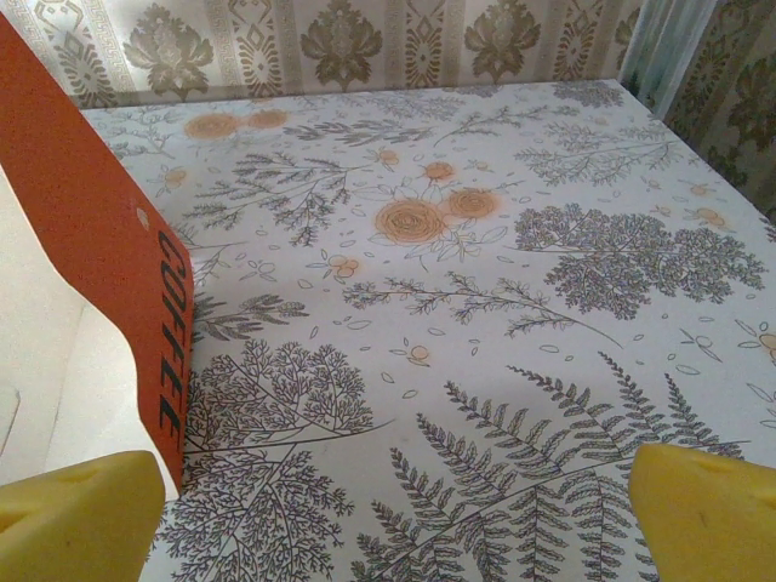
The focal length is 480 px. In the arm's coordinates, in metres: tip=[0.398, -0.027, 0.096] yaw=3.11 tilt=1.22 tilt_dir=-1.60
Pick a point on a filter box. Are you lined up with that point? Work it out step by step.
Filter box: at (104, 230)
Where the gripper would land, going straight down: (396, 581)
Offset right in the image ≈ -0.096 m
Offset up in the image ≈ 0.085 m
Image right, in the arm's axes = (cos(yaw), sin(yaw)) = (cos(3.11), sin(3.11)) = (-1.000, 0.032)
Image up, in the arm's axes = (-sin(yaw), cos(yaw)) = (-0.032, -1.000)
Move = offset right × image right + offset up × image up = -0.096 × (-1.000, 0.032) + 0.085 × (-0.032, -1.000) = (0.093, -0.088) m
Goal = tip + move = (0.398, -0.027) + (0.093, -0.088) = (0.491, -0.115) m
Distance to move = √(0.093² + (-0.088)²) = 0.128 m
Lined up (within 0.02 m)? 0.128 ≥ 0.02, so no
